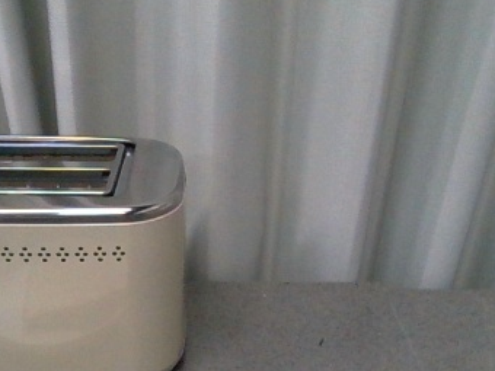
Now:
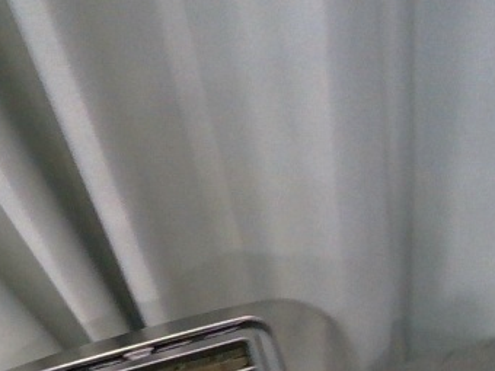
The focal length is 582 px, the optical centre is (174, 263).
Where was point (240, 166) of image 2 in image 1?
[161, 68]
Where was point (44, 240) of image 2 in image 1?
[9, 60]
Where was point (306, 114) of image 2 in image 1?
[205, 24]
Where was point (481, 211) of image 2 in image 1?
[323, 158]
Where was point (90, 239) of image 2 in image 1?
[43, 88]
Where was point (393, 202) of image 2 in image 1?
[267, 142]
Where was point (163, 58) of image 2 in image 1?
out of view
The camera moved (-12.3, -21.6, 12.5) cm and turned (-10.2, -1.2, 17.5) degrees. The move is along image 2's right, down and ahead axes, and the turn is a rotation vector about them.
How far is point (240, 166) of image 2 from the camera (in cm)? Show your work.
Same point in image 1: (161, 68)
Lens distortion: small
Corrected for the turn = (161, 68) rotated by (10.2, 1.2, -17.5) degrees = (93, -41)
Shift in y = -41 - 166 = -207 px
Pixels from centre = -41 - 263 = -304 px
Depth = (focal length · move down - pixels from centre · move ahead) / shift = (582 · (-21.6) - (-304) · 12.5) / (-207) = (-12571.2 - (-3800)) / (-207) = -8771.2 / (-207) = 42.4 cm
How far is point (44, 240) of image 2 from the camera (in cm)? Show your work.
Same point in image 1: (9, 60)
Lens distortion: small
Corrected for the turn = (9, 60) rotated by (10.2, 1.2, -17.5) degrees = (-63, 2)
Shift in y = 2 - 240 = -238 px
Pixels from centre = 2 - 263 = -261 px
Depth = (focal length · move down - pixels from centre · move ahead) / shift = (582 · (-21.6) - (-261) · 12.5) / (-238) = (-12571.2 - (-3262.5)) / (-238) = -9308.7 / (-238) = 39.1 cm
